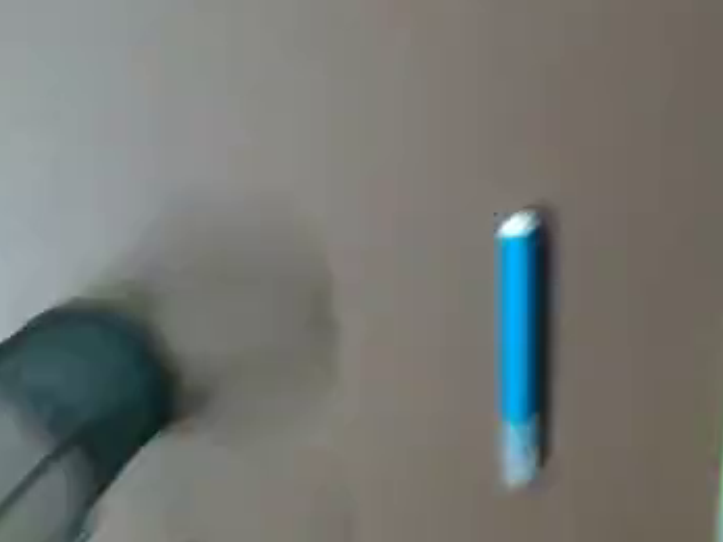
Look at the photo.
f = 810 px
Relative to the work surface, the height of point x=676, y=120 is 0.0cm.
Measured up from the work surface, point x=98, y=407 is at 4.6cm.
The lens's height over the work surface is 34.8cm.
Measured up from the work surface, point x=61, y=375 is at 4.6cm.
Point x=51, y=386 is 5.5cm above the work surface.
